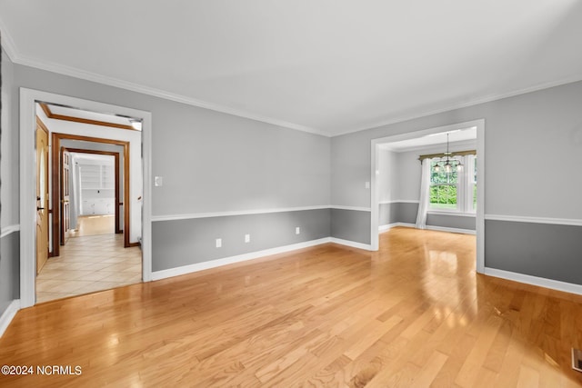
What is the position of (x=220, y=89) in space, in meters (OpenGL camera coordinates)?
(-0.91, 1.35, -3.54)

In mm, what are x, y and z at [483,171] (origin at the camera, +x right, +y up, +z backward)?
(2653, 314, -3793)

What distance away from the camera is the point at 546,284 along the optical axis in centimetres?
337

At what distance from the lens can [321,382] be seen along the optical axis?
1901 mm

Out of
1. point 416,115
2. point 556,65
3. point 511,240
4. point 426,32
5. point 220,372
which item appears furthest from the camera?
point 416,115

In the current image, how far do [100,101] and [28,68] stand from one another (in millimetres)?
645

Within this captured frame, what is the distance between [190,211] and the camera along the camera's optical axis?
3887 mm

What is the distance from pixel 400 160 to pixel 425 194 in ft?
4.30

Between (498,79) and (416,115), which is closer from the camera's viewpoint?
(498,79)

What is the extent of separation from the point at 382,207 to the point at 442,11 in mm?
6150

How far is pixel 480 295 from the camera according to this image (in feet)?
10.3

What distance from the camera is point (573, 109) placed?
126 inches

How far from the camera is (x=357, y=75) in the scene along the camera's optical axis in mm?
3182

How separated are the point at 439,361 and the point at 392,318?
1.98ft

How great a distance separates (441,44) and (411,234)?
5242 millimetres

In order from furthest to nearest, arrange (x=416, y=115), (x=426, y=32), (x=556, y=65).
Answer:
(x=416, y=115)
(x=556, y=65)
(x=426, y=32)

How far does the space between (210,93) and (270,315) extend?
284 cm

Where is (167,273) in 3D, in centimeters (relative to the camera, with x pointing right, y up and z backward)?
(-165, -107, -368)

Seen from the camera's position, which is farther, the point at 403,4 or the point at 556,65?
the point at 556,65

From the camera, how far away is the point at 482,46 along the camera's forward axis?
260 cm

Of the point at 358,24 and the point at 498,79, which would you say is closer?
the point at 358,24

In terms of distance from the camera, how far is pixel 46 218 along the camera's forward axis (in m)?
4.37

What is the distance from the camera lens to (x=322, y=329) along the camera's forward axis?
2490 mm
